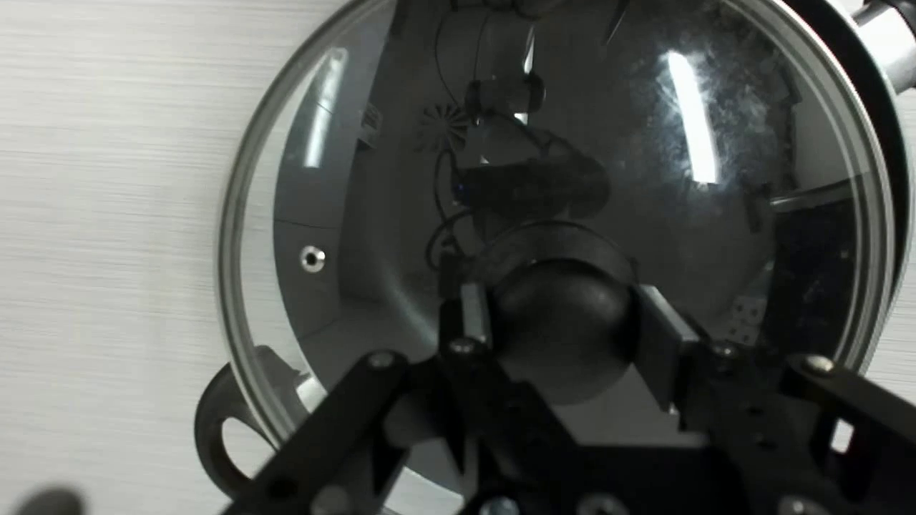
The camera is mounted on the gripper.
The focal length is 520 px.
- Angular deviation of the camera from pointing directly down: 16°
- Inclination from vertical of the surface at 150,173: 90°
